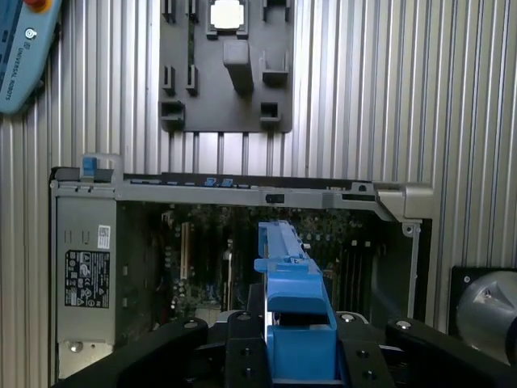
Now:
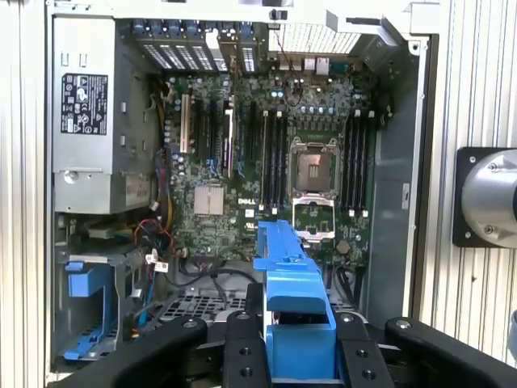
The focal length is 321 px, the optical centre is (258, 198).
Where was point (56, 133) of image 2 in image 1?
[60, 306]
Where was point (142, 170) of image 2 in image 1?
[143, 308]
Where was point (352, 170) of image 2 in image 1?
[349, 294]
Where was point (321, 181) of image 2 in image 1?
hidden
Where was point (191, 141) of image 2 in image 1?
[191, 266]
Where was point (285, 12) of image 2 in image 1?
[282, 196]
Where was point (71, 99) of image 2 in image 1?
[74, 274]
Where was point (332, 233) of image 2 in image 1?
hidden
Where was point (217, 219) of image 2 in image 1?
hidden
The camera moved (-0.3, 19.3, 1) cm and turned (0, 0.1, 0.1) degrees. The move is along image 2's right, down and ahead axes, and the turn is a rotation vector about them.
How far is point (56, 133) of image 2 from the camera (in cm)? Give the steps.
Same point in image 1: (60, 306)
Lens distortion: small
With the camera's turn undone = (60, 306) rotated by (0, -0.1, -0.1) degrees = (59, 306)
Parallax in y = 306 - 133 = 173 px
Pixels from centre = 306 - 198 = 108 px
Depth = (focal length * move down - pixels from centre * move ahead) / parallax = (321 * 19.3 - 108 * 1) / 173 = (6195.3 - 108) / 173 = 6087.3 / 173 = 35.2 cm
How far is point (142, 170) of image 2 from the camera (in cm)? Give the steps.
Same point in image 1: (143, 308)
Lens distortion: small
With the camera's turn undone = (143, 308) rotated by (0, -0.1, -0.1) degrees = (143, 308)
Parallax in y = 308 - 170 = 138 px
Pixels from centre = 308 - 198 = 110 px
Depth = (focal length * move down - pixels from centre * move ahead) / parallax = (321 * 19.3 - 110 * 1) / 138 = (6195.3 - 110) / 138 = 6085.3 / 138 = 44.1 cm
